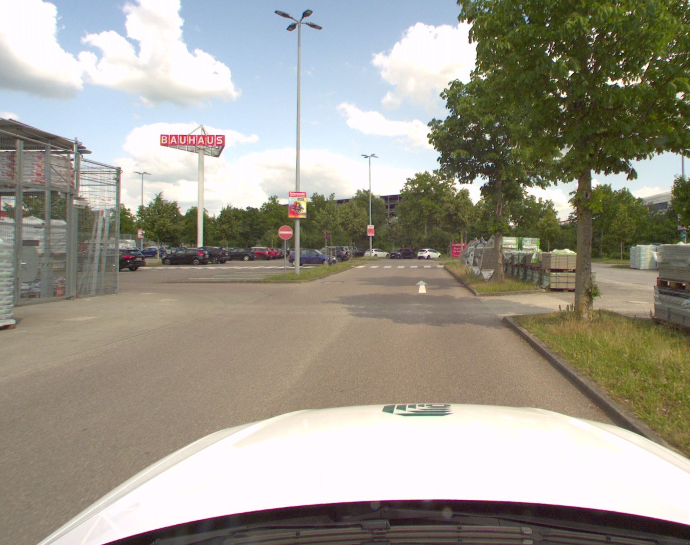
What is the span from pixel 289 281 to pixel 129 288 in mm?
5770

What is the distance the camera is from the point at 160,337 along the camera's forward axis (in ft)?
25.6

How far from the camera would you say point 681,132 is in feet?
17.2

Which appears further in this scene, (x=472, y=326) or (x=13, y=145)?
(x=13, y=145)

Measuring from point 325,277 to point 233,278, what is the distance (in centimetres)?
448

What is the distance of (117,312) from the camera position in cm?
1074

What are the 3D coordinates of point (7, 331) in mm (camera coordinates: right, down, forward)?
(-5909, 996, 8684)

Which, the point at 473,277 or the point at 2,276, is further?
the point at 473,277

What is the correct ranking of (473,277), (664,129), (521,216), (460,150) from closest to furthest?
(664,129) < (460,150) < (473,277) < (521,216)

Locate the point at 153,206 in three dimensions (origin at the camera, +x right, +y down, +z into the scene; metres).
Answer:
(-16.07, -5.76, 38.99)

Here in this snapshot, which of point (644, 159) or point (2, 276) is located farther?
point (2, 276)

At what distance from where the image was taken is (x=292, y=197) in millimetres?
20125

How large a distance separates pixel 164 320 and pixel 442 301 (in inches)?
260

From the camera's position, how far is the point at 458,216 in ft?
83.9

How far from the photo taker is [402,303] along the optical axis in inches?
441

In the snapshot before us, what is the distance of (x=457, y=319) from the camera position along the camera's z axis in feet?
27.7

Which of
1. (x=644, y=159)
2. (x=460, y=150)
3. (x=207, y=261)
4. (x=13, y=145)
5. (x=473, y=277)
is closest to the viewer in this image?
(x=644, y=159)

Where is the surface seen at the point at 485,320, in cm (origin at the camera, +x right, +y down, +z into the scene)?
(287, 95, 814)

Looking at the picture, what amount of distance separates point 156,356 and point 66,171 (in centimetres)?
1121

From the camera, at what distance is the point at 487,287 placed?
1289 centimetres

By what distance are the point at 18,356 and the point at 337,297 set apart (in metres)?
7.45

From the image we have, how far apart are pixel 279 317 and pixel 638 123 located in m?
7.64

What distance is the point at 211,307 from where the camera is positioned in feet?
36.6
